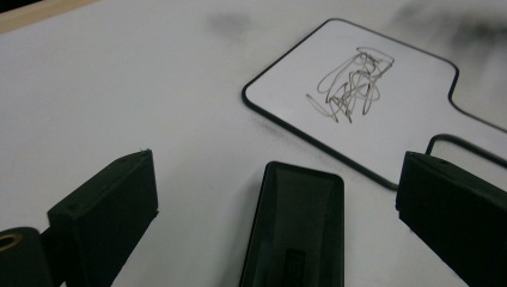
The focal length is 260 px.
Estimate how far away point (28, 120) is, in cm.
20.6
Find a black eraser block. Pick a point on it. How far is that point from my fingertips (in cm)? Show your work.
Where the fingertips would meet: at (275, 160), depth ~ 11.4 cm
Black eraser block: at (294, 254), depth ~ 13.0 cm
Forward = object depth - fingertip depth = 13.0 - 11.4 = 1.6 cm
Right of the fingertips ~ 1.1 cm
Down from the fingertips ~ 4.8 cm
Distance = sqrt(forward**2 + right**2 + down**2) = sqrt(1.6**2 + 1.1**2 + 4.8**2) = 5.2 cm
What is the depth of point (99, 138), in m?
0.199
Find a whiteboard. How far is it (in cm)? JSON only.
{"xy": [356, 89], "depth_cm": 25.2}
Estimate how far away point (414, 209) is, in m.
0.084
